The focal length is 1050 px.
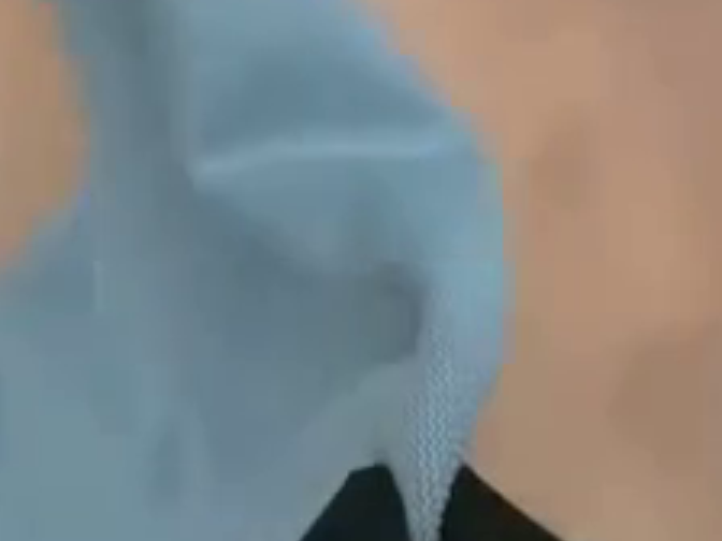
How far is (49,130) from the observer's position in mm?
333

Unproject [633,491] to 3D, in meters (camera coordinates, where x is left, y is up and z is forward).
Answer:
(-0.066, -0.054, 0.257)

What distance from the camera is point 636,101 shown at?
0.313 m

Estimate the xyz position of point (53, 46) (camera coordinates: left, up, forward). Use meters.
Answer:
(0.104, 0.075, 0.350)

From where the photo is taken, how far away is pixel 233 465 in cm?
25.9

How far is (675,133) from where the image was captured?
306 mm

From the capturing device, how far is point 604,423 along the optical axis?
0.873 feet

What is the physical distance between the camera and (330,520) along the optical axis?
0.293 ft

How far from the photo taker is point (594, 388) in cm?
27.1

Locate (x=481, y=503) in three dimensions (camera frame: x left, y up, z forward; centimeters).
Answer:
(-1.1, -2.1, 9.4)

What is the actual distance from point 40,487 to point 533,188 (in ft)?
0.526

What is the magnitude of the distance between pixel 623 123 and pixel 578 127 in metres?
0.013

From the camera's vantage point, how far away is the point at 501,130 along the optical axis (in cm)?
31.3

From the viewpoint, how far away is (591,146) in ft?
1.006
